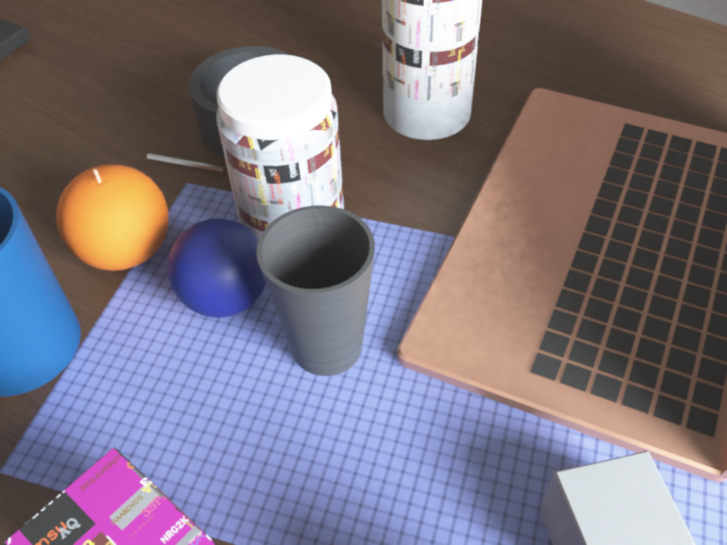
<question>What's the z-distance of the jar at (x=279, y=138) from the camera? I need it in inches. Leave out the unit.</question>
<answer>19.2</answer>
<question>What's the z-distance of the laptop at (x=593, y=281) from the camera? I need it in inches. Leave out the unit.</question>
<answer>20.8</answer>
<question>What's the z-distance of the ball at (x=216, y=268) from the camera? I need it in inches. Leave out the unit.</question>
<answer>19.1</answer>
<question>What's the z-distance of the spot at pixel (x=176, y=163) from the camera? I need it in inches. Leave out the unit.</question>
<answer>25.0</answer>
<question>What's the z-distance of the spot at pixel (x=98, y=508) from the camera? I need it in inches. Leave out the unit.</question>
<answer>14.8</answer>
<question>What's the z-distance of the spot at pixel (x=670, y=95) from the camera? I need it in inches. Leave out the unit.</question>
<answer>26.6</answer>
